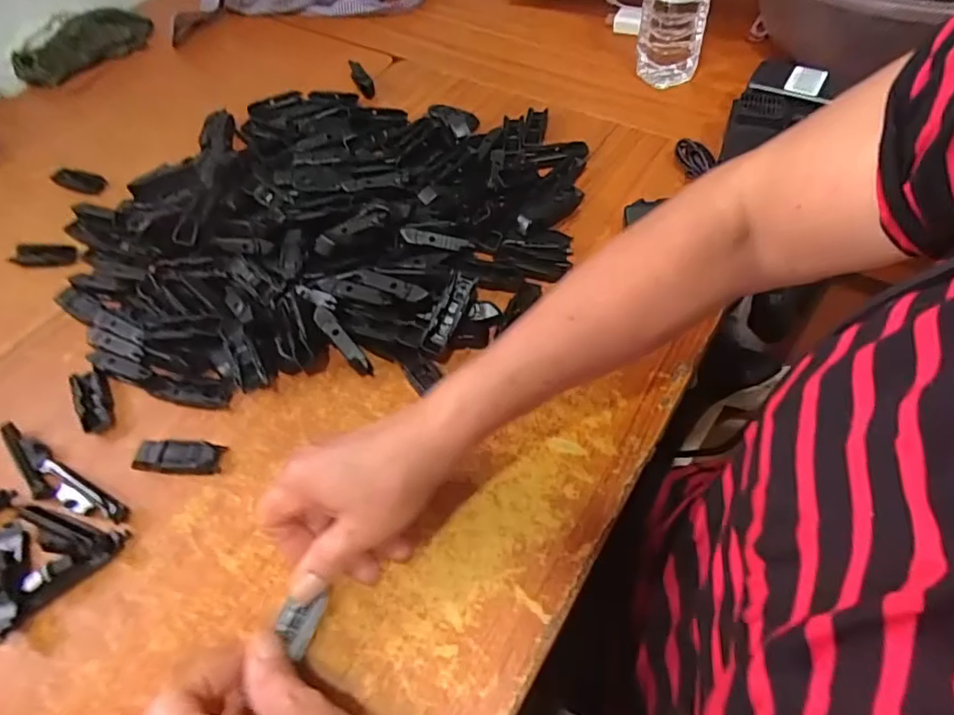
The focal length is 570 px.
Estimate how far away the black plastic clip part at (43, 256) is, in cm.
54.6
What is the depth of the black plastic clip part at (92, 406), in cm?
44.8
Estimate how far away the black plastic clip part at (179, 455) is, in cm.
41.4
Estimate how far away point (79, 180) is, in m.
0.617
